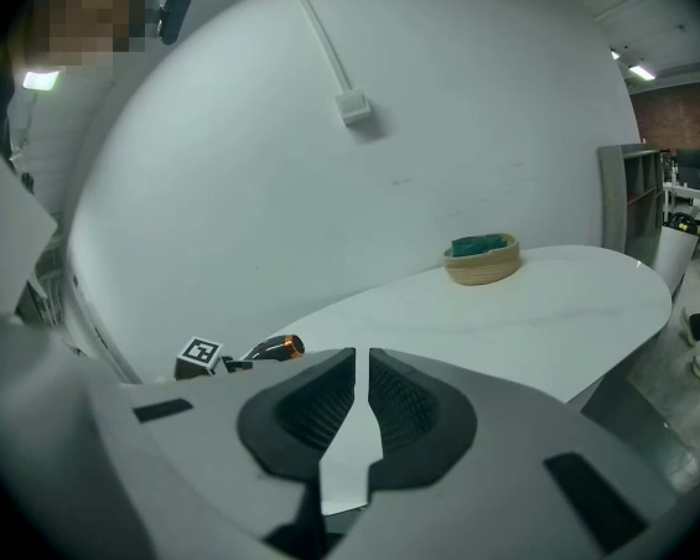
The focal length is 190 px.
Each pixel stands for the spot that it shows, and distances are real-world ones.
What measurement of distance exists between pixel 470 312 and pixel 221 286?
0.916m

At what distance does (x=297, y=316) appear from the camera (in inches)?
29.64

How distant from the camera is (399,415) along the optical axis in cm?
8.0

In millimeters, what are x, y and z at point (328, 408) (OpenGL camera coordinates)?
(-11, -64, -85)

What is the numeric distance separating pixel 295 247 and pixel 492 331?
617 mm

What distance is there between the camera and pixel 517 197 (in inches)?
18.98

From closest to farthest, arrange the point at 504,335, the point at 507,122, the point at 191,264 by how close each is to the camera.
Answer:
the point at 504,335, the point at 507,122, the point at 191,264

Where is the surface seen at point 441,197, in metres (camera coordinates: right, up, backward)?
(0.294, 0.262, -0.524)

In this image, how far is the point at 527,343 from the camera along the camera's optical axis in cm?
24.9

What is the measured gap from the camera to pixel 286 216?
0.599 m

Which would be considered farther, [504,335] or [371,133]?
[371,133]

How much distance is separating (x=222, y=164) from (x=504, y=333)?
3.176ft

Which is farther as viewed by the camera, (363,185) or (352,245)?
(352,245)

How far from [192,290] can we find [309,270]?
0.637 meters

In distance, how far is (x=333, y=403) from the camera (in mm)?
90

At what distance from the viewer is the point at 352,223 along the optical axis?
1.931 ft

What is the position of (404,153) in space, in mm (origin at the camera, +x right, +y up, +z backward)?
(164, 389, -484)

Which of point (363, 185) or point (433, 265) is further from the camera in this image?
point (433, 265)

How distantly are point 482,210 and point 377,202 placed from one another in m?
0.367

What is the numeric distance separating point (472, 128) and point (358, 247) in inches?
22.07

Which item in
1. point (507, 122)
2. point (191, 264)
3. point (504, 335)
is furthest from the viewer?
point (191, 264)

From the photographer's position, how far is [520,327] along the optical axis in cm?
28.1

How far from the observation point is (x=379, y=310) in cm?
54.1
